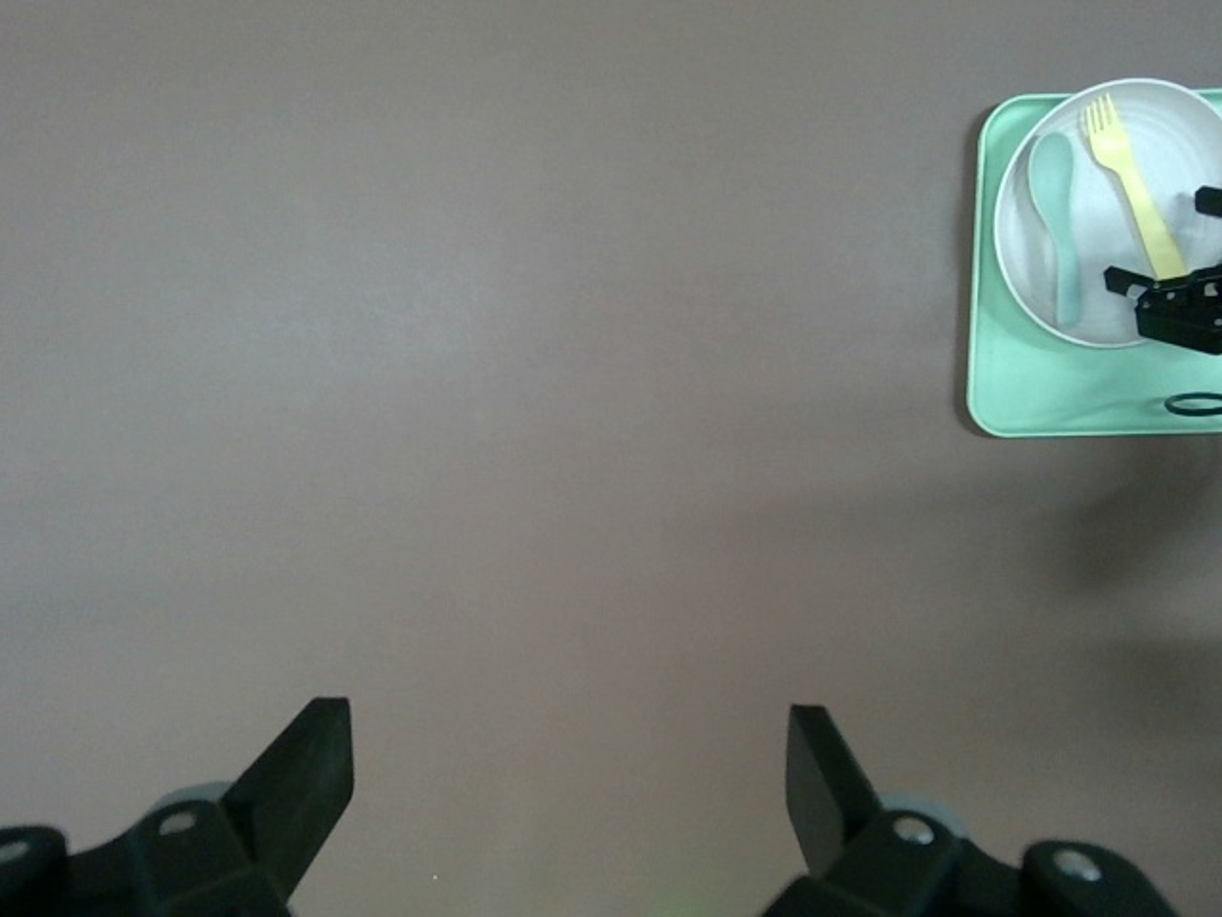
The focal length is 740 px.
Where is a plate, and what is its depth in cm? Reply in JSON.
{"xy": [1173, 125], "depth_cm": 56.8}
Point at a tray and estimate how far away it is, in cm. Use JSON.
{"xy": [1037, 383], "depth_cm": 60.4}
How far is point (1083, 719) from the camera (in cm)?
64.8
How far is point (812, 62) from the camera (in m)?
0.572
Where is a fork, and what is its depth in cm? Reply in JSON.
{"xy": [1104, 132], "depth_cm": 57.3}
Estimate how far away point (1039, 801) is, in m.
0.659
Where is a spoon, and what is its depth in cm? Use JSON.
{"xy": [1051, 170], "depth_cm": 57.9}
